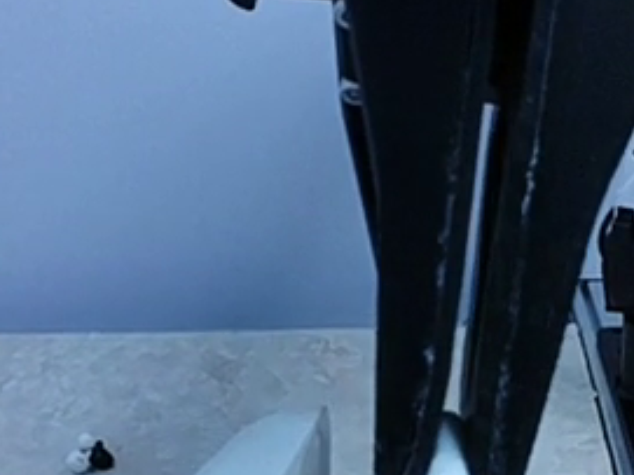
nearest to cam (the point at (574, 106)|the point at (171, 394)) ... The point at (574, 106)
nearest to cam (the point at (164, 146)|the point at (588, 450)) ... The point at (588, 450)
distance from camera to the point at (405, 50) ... 8.9cm
